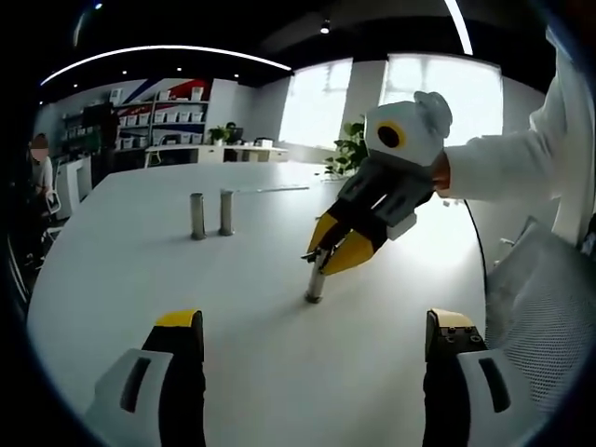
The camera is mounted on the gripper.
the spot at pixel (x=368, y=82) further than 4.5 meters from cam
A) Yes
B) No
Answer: B
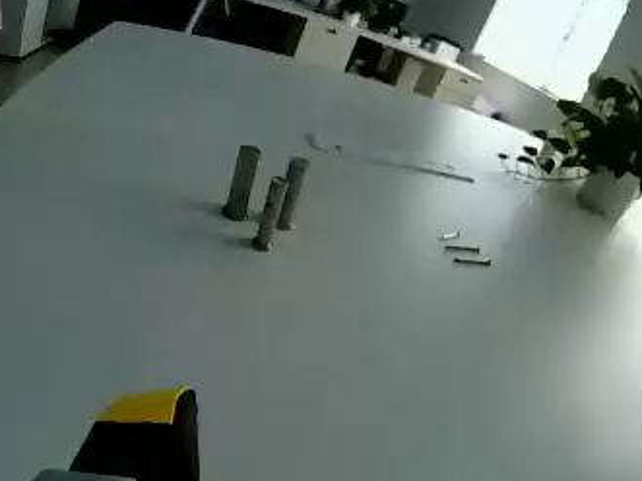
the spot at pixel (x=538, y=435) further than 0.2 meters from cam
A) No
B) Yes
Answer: B
